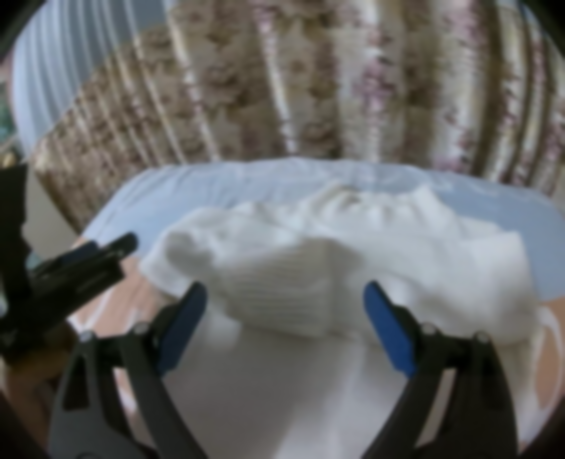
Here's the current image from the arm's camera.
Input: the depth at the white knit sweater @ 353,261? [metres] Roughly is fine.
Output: 0.20 m
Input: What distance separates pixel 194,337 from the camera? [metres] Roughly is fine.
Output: 0.17 m
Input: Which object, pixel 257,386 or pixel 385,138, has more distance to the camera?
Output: pixel 385,138
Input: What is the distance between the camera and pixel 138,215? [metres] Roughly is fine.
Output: 0.33 m
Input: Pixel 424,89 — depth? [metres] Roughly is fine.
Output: 0.36 m
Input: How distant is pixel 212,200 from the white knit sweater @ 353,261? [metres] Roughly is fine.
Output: 0.22 m
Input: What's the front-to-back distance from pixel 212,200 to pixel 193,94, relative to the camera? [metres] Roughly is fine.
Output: 0.11 m
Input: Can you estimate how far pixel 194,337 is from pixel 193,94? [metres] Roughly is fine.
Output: 0.52 m
